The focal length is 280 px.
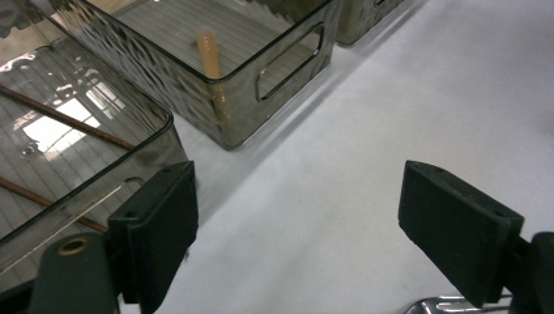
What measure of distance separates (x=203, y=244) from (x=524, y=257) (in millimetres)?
171

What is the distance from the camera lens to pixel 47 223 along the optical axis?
12.7 centimetres

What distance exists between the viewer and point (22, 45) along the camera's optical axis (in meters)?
0.288

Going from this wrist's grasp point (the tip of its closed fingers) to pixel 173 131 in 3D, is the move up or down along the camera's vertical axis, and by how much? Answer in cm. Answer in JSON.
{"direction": "up", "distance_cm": 2.2}

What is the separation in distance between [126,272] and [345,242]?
155 mm

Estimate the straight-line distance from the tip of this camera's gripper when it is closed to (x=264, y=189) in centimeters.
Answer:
10.5

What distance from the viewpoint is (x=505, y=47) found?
0.999 ft

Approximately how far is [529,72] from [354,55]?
17.4 cm

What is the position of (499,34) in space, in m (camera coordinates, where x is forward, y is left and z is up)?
(0.316, -0.251, 0.138)

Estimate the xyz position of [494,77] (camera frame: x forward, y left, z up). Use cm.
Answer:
(27.9, -21.6, 7.9)

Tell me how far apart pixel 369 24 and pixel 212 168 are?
23.0cm

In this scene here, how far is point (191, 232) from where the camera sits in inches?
3.64

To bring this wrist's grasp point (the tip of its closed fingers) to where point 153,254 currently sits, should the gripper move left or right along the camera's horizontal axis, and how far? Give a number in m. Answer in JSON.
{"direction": "left", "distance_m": 0.039}

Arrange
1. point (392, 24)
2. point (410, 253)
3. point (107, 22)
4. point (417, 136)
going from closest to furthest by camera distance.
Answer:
point (410, 253), point (107, 22), point (417, 136), point (392, 24)

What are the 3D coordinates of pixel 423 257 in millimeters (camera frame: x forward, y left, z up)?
(188, -98, -66)

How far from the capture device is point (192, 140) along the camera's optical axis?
0.784 ft

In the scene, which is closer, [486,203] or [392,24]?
[486,203]

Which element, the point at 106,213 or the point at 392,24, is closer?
the point at 106,213

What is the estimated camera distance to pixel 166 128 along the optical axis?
0.150 metres

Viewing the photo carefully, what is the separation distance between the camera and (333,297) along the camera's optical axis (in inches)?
6.88

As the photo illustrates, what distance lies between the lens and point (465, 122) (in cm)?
24.9

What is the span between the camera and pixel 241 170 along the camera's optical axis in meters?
0.224

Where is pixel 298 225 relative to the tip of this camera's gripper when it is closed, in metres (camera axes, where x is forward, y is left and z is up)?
(0.086, -0.006, -0.041)

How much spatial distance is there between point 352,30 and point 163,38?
20.3 centimetres

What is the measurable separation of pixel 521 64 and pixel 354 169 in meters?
0.227

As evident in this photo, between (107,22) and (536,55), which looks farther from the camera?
(536,55)

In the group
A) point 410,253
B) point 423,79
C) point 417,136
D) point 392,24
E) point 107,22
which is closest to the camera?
point 410,253
